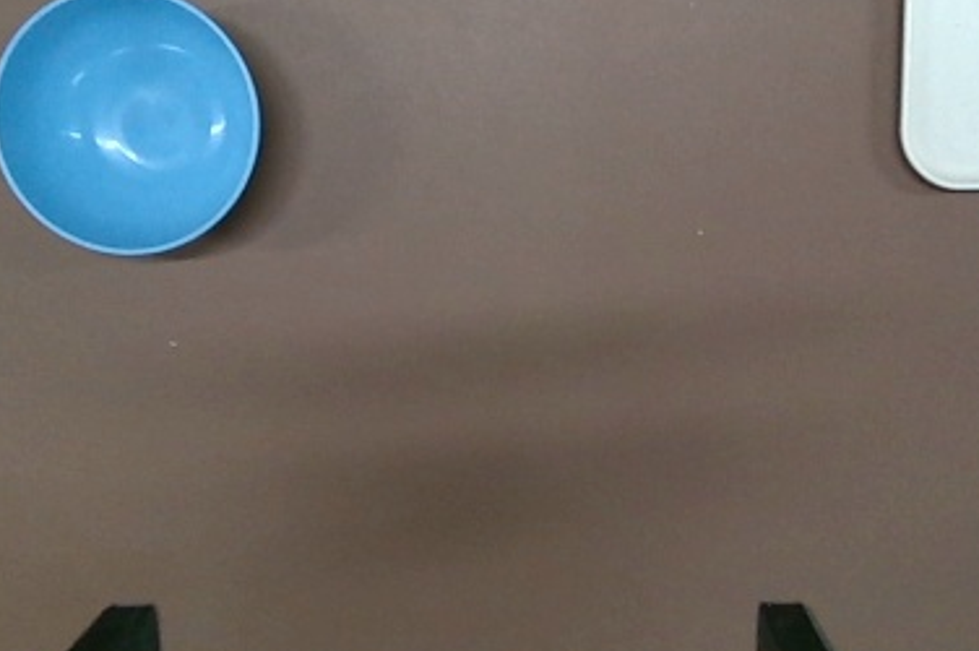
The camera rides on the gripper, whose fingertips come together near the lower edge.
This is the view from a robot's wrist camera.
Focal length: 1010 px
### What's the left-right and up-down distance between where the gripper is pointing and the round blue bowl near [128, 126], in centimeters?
Left: 20.3 cm and up: 9.2 cm

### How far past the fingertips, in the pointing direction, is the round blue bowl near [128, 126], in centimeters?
38.3 cm

